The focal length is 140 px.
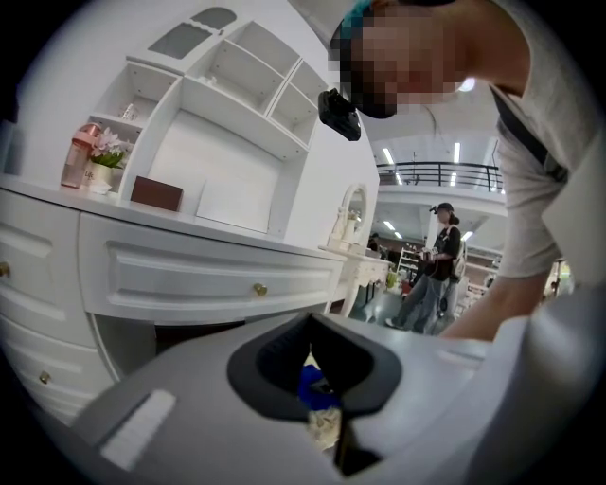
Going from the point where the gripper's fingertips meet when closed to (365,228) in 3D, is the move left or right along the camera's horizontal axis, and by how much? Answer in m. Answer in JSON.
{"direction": "right", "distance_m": 0.779}

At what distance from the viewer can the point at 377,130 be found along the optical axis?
4.015 meters

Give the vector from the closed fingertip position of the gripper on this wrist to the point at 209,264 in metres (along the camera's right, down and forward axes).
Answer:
(-0.156, -0.019, 0.082)

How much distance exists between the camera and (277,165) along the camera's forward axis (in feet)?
2.797

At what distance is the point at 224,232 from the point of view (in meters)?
0.197

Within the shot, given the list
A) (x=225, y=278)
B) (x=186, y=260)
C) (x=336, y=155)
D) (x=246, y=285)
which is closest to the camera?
(x=186, y=260)

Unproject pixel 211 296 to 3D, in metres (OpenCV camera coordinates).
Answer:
(-0.156, 0.090, 0.200)

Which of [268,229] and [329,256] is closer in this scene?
[329,256]

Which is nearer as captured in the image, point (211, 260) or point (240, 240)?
point (211, 260)

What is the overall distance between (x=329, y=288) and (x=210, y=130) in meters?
0.931

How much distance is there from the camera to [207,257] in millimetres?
187

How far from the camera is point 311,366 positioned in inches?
10.90

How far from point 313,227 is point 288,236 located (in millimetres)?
477

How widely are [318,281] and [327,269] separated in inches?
1.76

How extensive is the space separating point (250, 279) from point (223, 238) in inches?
3.60

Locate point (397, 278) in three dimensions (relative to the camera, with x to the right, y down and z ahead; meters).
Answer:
(2.984, 1.201, 4.136)

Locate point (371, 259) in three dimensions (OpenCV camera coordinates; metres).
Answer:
(0.517, 0.132, 1.065)

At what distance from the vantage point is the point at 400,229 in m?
4.932

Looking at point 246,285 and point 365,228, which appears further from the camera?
point 365,228

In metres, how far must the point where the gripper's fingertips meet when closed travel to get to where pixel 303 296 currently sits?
0.264

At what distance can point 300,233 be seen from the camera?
107.6cm

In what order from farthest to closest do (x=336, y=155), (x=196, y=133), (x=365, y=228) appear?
(x=365, y=228) → (x=336, y=155) → (x=196, y=133)

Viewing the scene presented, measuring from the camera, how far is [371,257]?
121.8 cm

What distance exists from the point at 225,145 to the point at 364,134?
1781 mm

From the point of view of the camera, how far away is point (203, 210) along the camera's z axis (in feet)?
1.958

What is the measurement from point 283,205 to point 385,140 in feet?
19.263

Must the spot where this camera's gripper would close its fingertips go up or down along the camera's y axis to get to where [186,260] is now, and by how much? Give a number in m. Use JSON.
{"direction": "up", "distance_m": 0.028}
